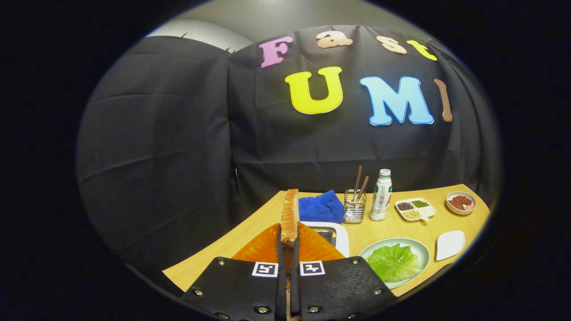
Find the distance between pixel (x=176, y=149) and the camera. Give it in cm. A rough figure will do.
57 centimeters.
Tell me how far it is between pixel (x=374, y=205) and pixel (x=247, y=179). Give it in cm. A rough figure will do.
76 centimeters.
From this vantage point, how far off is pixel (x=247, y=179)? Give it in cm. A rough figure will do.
93 centimeters.
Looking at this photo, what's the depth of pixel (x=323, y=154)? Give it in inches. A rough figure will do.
28 inches.
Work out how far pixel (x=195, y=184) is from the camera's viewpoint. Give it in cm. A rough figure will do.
67 centimeters.
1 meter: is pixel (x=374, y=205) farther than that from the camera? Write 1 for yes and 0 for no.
0
